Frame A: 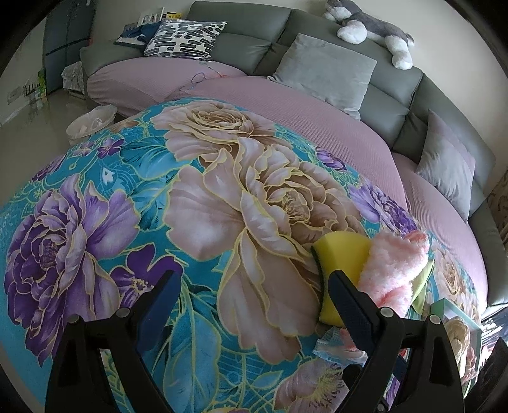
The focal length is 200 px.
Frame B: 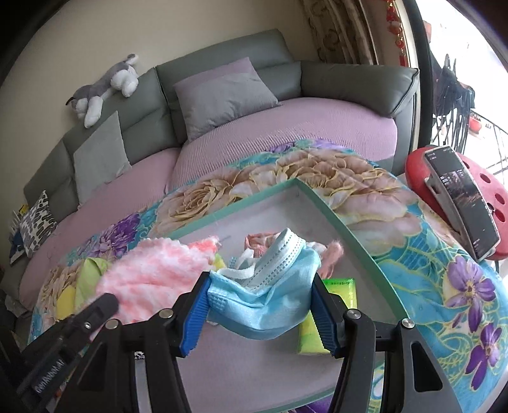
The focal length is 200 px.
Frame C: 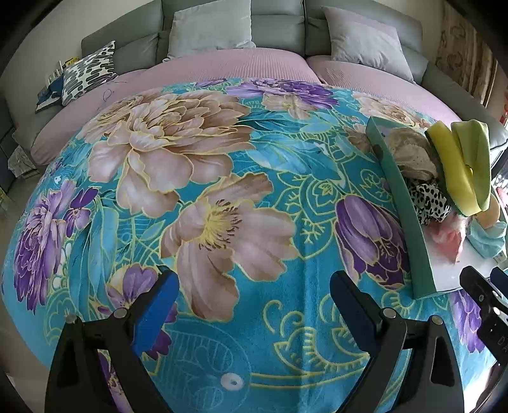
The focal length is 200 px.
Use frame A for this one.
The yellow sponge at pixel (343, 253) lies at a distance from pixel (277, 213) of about 8.7cm.
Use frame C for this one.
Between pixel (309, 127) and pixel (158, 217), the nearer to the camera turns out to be pixel (158, 217).
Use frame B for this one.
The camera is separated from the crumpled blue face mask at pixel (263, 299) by 10.7cm.
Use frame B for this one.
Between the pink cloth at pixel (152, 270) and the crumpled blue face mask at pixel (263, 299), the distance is 10.4cm.
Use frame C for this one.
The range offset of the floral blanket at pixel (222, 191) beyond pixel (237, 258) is 3.5cm.
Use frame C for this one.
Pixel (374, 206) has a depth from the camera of 16.7cm.
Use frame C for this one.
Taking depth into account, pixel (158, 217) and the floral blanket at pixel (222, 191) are 6.6cm apart.
